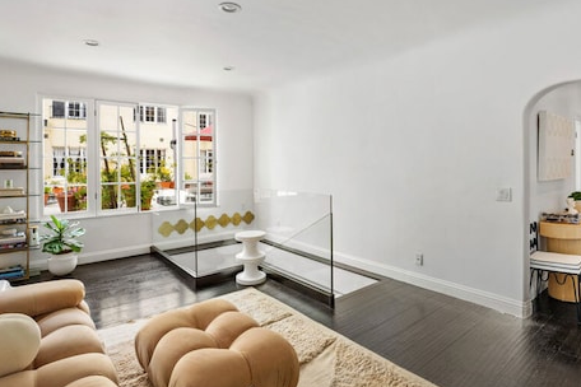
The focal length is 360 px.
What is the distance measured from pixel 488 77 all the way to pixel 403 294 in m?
2.40

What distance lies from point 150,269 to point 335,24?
3908 mm

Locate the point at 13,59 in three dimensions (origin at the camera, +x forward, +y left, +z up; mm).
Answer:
(4254, 3321, 1625)

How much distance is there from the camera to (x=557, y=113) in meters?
4.15

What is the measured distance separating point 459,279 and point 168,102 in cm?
490

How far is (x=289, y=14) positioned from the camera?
2.97 meters

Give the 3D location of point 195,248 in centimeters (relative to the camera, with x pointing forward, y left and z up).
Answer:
(465, 120, -69)

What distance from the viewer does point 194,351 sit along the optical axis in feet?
6.84

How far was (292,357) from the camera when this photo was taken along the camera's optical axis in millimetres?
2165

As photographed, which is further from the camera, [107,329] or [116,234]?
[116,234]

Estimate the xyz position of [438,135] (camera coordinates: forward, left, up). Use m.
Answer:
(3.79, -1.63, 0.64)

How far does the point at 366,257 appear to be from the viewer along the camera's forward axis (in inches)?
185

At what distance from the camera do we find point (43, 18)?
305 centimetres

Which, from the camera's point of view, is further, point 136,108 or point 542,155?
point 136,108

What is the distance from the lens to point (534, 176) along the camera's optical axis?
11.5 feet

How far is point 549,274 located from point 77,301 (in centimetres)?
433

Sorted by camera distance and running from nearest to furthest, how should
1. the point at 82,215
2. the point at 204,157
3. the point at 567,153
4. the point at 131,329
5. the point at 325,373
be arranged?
1. the point at 325,373
2. the point at 131,329
3. the point at 567,153
4. the point at 82,215
5. the point at 204,157

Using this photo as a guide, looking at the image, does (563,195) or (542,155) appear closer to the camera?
(542,155)

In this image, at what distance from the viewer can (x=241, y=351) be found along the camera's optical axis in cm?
210

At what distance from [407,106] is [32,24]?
3.86 meters

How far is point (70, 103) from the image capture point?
508cm

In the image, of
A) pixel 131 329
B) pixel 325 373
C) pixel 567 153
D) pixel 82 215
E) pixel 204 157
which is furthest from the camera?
pixel 204 157

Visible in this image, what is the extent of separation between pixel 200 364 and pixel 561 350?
2.64 metres
